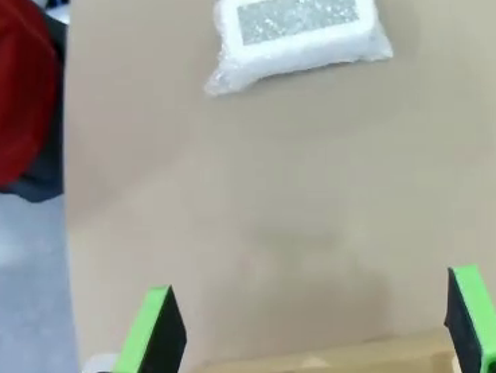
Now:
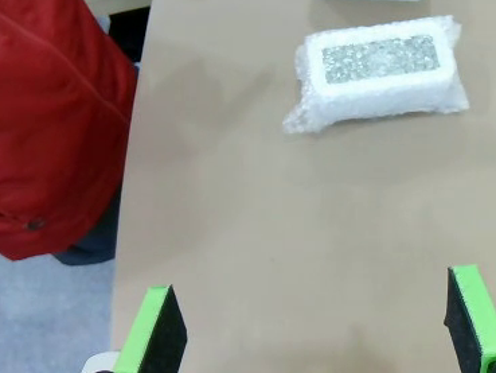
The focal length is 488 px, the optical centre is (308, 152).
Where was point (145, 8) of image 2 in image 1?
out of view
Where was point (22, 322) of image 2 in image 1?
[6, 272]
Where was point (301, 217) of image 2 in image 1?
[232, 177]
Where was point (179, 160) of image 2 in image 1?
[111, 130]
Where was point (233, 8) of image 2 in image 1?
out of view
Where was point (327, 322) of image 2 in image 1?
[264, 278]
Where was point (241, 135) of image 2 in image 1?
[168, 98]
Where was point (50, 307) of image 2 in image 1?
[31, 253]
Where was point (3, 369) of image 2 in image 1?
out of view
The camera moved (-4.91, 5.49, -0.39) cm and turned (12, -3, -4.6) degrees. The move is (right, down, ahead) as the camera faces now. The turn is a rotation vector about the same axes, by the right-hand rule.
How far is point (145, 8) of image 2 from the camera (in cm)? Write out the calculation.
Match in image 1: out of view, so can't triangulate
Estimated depth: about 163.4 cm
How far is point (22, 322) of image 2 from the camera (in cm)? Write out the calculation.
Match in image 1: (6, 272)
Lens distortion: too large to triangulate
Estimated depth: about 139.3 cm
